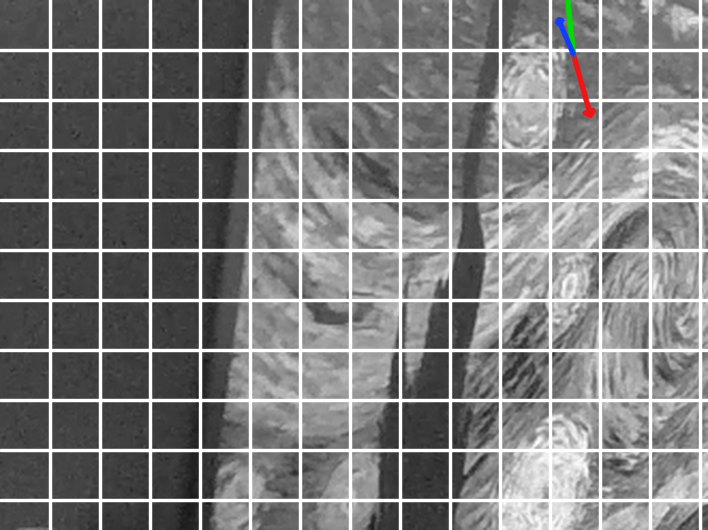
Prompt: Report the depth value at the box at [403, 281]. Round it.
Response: around 9 cm

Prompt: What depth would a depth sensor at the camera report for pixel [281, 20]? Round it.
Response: around 7 cm

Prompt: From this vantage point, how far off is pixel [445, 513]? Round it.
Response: around 10 cm

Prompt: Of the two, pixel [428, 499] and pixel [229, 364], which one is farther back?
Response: pixel [428, 499]

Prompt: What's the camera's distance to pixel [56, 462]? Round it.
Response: around 9 cm

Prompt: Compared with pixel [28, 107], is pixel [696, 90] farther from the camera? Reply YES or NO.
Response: YES

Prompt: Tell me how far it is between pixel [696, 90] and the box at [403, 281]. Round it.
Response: around 6 cm

